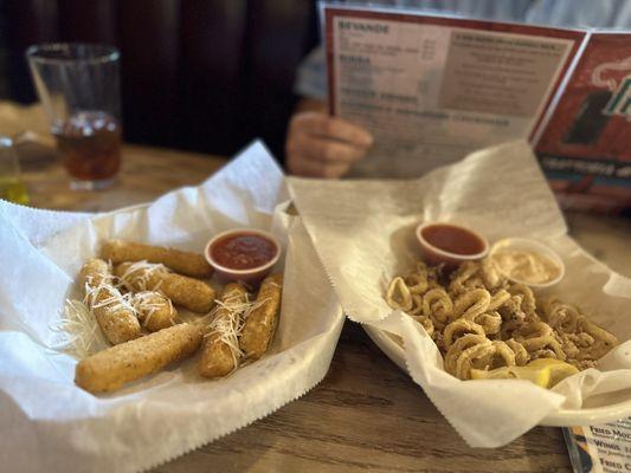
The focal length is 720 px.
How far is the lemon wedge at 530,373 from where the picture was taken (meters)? 0.473 meters, roughly.
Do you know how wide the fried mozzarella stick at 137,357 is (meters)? About 0.025 meters across.
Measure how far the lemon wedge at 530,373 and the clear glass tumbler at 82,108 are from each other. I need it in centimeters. roughly 53.1 centimeters
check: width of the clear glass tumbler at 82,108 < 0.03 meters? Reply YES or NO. NO
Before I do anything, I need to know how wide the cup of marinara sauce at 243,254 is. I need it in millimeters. Somewhere near 61 millimeters.
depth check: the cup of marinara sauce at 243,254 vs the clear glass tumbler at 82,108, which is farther The clear glass tumbler is farther.
